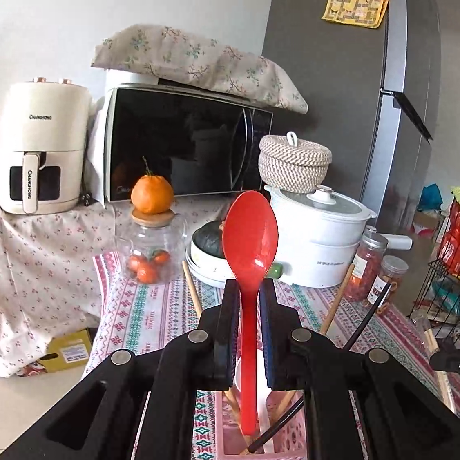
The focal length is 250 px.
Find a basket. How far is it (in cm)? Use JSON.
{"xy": [293, 165], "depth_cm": 51.6}
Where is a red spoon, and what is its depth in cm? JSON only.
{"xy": [249, 235], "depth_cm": 13.5}
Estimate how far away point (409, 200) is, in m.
1.06
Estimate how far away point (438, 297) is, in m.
0.51
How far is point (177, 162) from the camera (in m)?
0.57
